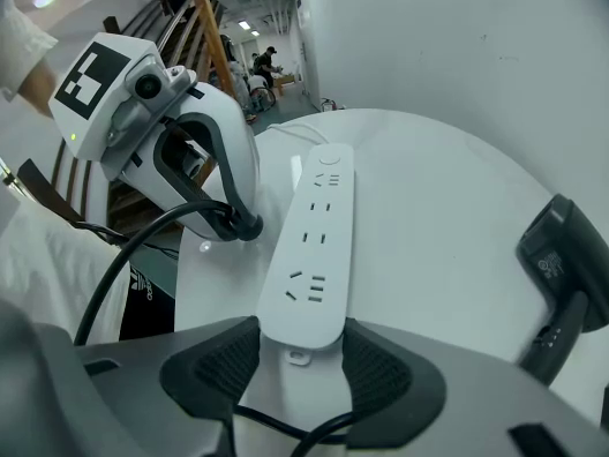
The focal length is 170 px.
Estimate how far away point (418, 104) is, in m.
0.466
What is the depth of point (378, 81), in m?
0.653
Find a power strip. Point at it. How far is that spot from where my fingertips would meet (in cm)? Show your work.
Where the fingertips would meet: at (294, 318), depth ≈ 10.7 cm
Power strip: at (313, 238), depth ≈ 11.4 cm
Ahead = object depth − fingertip depth = 11.4 − 10.7 = 0.7 cm
Right of the fingertips ≈ 1.2 cm
Down from the fingertips ≈ -5.1 cm
Straight-line distance = √(ahead² + right² + down²) = √(0.7² + 1.2² + (-5.1)²) = 5.3 cm
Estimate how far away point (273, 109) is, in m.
2.646
